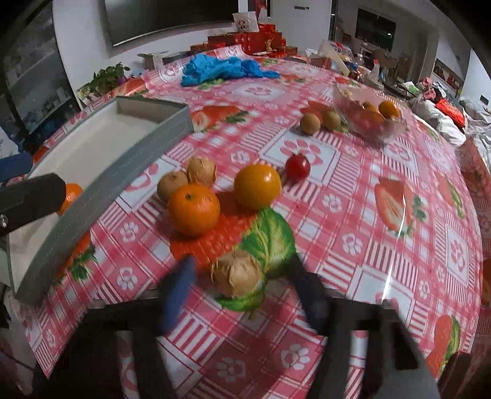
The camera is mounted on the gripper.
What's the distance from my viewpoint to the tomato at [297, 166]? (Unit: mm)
153 mm
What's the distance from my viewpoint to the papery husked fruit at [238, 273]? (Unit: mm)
97 mm
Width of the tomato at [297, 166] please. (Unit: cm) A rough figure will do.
2 cm
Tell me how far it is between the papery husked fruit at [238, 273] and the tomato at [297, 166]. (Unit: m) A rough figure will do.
0.10 m
